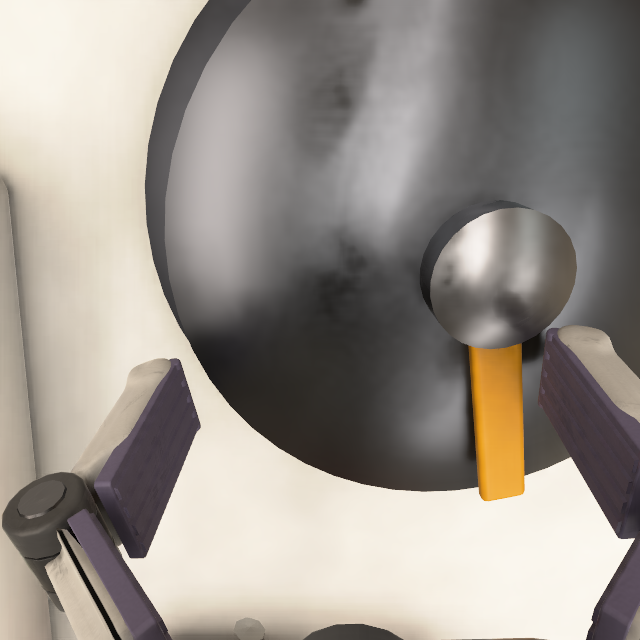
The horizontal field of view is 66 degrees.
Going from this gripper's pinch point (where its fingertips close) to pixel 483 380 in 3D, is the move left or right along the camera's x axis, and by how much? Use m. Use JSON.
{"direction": "right", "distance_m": 0.034}

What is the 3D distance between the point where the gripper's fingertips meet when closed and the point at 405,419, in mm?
24

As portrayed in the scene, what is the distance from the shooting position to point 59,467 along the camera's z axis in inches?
9.08

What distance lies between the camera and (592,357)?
110mm

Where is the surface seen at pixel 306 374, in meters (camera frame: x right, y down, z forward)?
(-0.004, 0.016, 0.140)

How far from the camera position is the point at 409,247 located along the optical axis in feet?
0.406

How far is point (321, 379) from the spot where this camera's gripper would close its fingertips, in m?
0.012

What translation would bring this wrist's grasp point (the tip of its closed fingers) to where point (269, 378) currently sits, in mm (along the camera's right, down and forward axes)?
(-26, 1, 7)

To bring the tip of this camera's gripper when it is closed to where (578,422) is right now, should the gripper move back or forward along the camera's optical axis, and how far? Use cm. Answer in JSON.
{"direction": "back", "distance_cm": 2.4}

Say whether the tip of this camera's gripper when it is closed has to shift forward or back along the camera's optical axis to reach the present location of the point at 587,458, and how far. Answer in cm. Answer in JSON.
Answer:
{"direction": "back", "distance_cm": 2.8}

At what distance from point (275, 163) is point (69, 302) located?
0.415ft

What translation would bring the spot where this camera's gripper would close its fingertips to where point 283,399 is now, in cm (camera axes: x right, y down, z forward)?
(-2.2, 0.7, 1.0)

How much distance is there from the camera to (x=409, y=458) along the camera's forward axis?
15.6cm

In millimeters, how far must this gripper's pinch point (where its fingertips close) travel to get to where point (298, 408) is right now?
23

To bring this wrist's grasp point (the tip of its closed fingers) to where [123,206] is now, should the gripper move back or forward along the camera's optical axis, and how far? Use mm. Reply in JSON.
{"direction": "forward", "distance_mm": 51}

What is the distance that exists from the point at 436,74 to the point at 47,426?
21.3cm

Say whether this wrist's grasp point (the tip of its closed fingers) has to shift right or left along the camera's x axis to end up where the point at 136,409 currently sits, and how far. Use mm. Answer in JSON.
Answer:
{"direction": "left", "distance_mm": 54}

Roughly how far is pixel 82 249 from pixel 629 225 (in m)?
0.185

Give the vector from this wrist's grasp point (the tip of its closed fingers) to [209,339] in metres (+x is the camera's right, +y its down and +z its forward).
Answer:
(-0.043, -0.011, 0.005)

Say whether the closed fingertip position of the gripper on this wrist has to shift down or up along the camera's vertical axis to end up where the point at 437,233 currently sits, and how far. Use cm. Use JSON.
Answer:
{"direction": "up", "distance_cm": 3.8}
